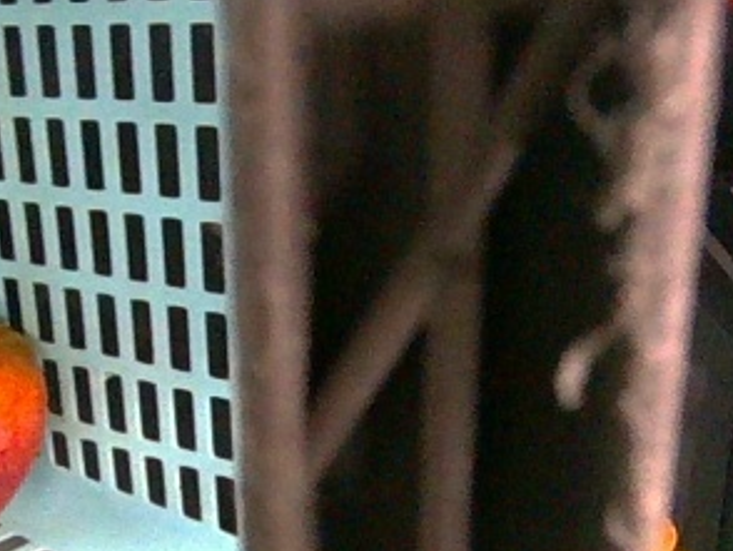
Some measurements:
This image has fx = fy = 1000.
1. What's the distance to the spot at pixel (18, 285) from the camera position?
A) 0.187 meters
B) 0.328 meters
B
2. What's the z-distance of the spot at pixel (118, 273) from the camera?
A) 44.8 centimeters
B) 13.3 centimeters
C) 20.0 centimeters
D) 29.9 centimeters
D
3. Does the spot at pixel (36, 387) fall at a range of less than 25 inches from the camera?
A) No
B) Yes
B
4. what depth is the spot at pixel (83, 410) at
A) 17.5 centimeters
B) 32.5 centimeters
B
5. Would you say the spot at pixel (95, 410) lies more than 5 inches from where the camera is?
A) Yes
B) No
A
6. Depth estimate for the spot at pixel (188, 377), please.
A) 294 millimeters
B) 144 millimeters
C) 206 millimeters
A
